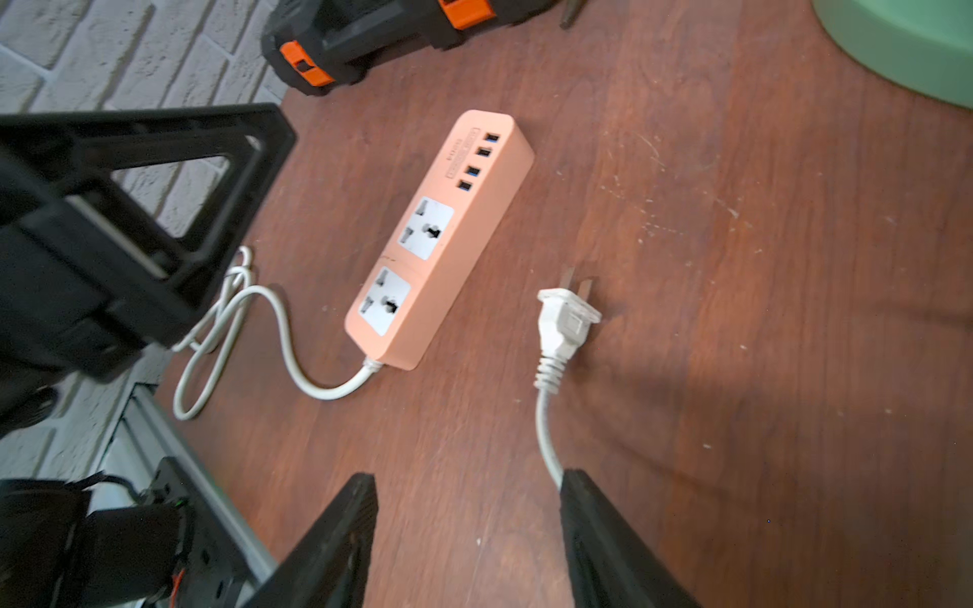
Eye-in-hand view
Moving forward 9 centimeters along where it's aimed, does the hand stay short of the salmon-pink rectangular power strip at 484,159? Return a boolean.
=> true
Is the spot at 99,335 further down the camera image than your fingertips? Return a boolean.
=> false
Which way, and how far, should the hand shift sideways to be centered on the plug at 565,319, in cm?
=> 4.2 centimeters right
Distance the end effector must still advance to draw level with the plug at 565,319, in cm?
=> 7.2 centimeters
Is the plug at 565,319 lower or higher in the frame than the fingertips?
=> higher
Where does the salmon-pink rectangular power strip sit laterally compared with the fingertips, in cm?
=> 0.6 centimeters right
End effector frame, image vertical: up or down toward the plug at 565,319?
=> up
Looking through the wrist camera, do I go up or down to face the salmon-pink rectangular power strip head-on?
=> up
